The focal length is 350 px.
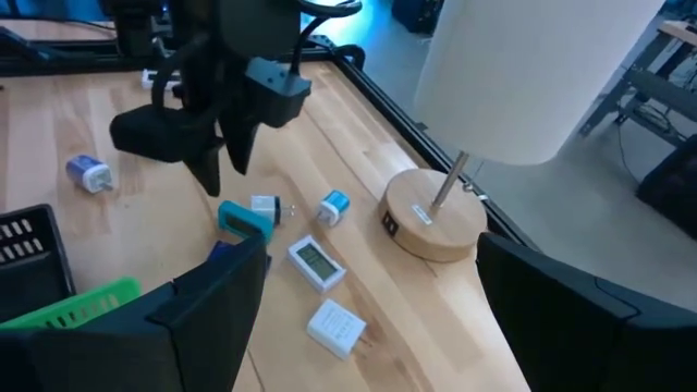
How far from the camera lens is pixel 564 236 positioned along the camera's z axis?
1933 millimetres

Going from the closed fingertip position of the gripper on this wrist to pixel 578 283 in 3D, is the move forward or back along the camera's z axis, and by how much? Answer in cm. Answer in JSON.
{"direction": "back", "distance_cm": 3.7}

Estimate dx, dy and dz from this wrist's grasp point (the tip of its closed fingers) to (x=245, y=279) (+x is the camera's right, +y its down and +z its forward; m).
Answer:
(-0.036, 0.003, -0.021)

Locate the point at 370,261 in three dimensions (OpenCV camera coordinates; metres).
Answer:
(0.029, 0.081, 0.425)

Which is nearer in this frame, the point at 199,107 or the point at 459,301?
the point at 199,107

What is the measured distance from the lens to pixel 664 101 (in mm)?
2341

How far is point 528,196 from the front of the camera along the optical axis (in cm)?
212.9

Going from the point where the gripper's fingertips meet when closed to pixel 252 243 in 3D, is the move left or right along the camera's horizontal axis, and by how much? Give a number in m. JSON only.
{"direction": "left", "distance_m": 0.037}

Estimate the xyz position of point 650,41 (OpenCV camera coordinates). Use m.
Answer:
(2.164, -1.081, 2.504)

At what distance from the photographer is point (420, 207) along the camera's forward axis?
0.46 meters

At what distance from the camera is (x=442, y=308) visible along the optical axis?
1.318 feet

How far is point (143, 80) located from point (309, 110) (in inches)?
10.42

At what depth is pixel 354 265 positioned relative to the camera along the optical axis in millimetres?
416

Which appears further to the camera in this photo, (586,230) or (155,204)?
(586,230)

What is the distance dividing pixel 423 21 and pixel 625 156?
2093mm

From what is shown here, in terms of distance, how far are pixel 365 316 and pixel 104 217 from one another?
304 millimetres

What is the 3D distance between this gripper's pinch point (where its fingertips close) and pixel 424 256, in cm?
34.7

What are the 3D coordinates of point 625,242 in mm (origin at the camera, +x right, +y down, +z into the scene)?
(1603, 277, 2020)

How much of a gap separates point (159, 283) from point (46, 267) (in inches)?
4.05

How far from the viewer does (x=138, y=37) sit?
21.93 inches

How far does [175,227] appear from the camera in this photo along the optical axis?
397 mm

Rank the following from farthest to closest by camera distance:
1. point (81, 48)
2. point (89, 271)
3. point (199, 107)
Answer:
point (81, 48), point (89, 271), point (199, 107)

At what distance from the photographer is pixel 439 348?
36.7cm

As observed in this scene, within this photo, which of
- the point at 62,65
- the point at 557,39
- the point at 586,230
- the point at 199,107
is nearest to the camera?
the point at 557,39

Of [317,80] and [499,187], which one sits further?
[499,187]

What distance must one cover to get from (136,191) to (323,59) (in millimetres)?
486

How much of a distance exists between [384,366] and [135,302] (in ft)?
1.06
